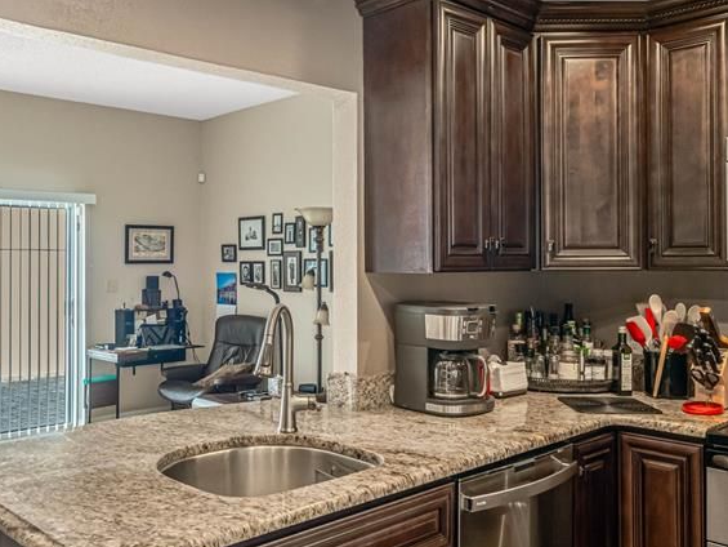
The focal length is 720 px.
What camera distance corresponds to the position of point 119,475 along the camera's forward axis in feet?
6.15

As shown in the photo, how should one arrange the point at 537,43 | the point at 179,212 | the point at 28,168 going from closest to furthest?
the point at 537,43, the point at 28,168, the point at 179,212

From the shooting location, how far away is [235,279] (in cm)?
668

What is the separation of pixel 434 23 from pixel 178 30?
925mm

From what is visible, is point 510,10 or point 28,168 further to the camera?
point 28,168

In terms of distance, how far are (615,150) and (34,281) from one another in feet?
15.9

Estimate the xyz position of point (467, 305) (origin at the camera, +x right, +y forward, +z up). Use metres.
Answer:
(0.40, 2.92, -0.12)

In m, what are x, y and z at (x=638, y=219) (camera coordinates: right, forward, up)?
(1.11, 3.07, 0.22)

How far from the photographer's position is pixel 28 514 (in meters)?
1.57

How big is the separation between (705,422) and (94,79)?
15.0 ft

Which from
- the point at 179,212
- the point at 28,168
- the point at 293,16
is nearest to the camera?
the point at 293,16

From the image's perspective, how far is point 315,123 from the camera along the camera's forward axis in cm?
588

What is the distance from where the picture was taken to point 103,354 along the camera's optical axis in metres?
5.86

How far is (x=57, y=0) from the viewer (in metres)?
1.94

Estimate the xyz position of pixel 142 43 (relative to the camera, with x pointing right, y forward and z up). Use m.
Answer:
(-0.68, 2.13, 0.70)

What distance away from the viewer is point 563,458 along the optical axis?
247 cm

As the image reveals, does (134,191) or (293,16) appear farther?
(134,191)

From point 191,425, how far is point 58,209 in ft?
14.1

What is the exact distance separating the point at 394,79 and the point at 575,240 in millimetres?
1027

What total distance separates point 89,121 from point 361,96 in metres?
4.15

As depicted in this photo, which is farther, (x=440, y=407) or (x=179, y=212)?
(x=179, y=212)

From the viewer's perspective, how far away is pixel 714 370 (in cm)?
292

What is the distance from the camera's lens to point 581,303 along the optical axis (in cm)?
362
